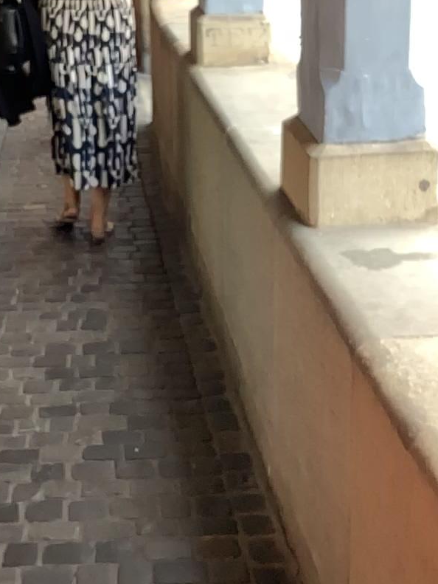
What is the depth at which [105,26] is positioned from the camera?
14.5 ft

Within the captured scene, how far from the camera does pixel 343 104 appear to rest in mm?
2449

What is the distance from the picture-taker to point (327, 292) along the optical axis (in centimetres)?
217

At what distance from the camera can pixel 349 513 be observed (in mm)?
2111

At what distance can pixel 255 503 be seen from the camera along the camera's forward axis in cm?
284

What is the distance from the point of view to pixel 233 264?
3.26 metres

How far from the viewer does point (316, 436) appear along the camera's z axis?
7.37 feet

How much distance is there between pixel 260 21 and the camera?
4335 mm

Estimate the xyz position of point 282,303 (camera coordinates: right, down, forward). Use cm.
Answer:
(13, 2, 250)

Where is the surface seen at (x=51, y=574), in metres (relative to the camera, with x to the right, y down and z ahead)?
(-0.36, 0.59, 2.53)

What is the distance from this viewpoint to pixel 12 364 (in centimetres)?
354
